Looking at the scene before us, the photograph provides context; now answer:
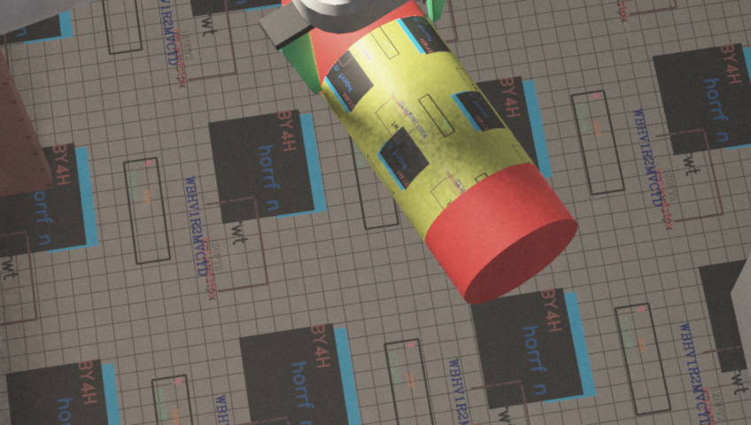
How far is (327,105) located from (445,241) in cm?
122.2

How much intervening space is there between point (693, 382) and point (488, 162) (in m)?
1.16

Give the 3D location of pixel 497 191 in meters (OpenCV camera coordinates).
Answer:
(0.066, -0.011, 1.191)

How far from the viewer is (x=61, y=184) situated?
2382 millimetres

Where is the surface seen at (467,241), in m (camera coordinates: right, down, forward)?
(0.050, 0.016, 1.190)

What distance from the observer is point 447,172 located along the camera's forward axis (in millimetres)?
1198

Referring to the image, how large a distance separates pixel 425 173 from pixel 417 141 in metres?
0.02

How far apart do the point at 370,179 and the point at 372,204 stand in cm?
3.0

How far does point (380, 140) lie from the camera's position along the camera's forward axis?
1222 millimetres

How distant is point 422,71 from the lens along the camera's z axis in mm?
1221

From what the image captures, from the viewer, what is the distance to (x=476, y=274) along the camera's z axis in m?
1.19

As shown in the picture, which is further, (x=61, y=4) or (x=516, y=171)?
(x=516, y=171)

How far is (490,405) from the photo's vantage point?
2297 millimetres

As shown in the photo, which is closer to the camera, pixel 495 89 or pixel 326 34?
pixel 326 34

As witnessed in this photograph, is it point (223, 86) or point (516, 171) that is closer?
point (516, 171)

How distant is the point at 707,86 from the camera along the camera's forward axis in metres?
2.42

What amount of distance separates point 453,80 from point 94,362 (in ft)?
3.83

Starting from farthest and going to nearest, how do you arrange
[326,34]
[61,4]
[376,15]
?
[326,34], [376,15], [61,4]

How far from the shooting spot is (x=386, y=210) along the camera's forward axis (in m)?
2.37

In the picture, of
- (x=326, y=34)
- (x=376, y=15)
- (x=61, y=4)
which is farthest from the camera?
(x=326, y=34)

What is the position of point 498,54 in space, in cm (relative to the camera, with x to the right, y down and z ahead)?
(13.6, -17.6, 243.0)

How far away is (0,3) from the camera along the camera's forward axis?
3.086 feet

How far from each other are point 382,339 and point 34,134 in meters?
0.42
